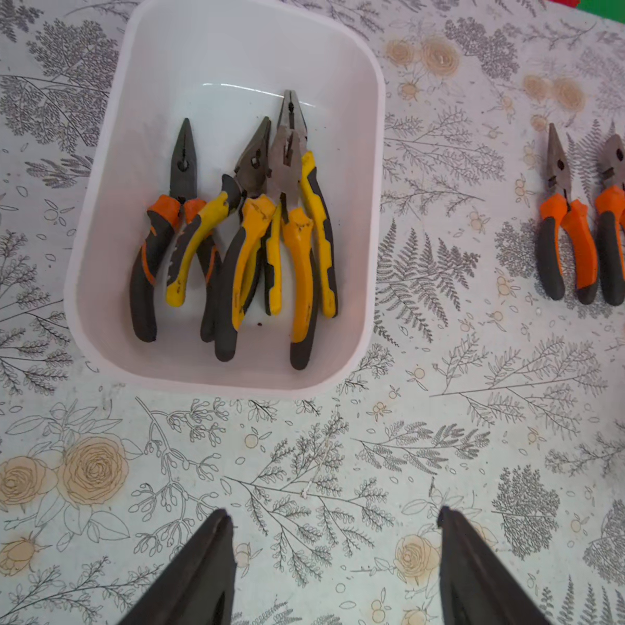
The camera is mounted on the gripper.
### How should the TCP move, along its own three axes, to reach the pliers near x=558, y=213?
Right: 18.2 cm, up: 3.2 cm, forward: 24.5 cm

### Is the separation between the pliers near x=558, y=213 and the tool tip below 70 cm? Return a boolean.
True

